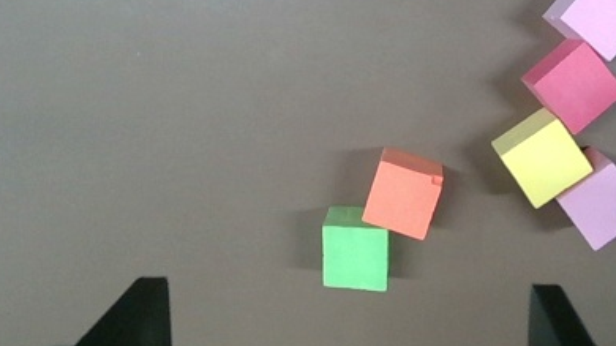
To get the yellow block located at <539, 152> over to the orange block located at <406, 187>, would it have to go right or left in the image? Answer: Left
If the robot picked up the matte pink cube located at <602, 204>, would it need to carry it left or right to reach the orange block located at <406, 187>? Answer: Left
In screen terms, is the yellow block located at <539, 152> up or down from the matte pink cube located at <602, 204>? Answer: Up
